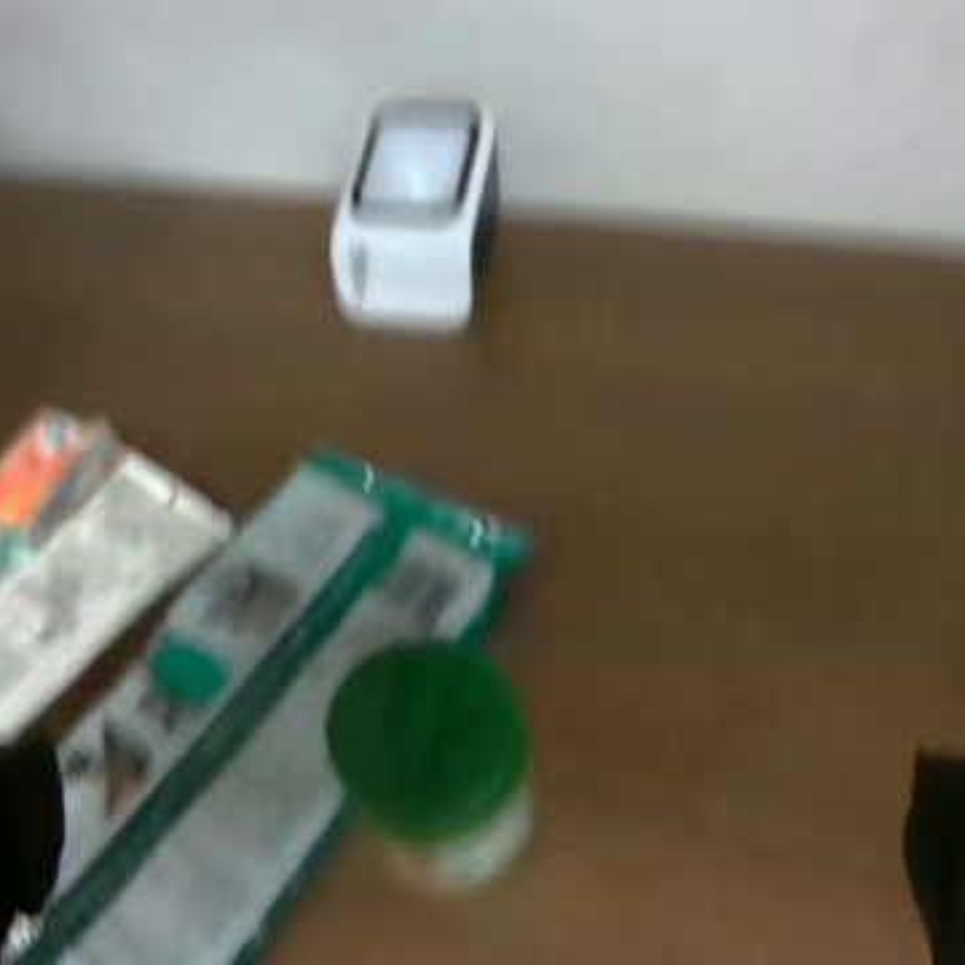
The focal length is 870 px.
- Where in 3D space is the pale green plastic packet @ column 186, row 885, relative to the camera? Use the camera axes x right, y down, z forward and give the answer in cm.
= -10.5, 15.6, 33.1
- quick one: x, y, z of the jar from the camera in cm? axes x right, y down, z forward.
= -1.2, 8.0, 28.9
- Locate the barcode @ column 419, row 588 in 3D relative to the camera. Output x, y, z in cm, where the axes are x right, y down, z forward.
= -2.0, 5.1, 40.5
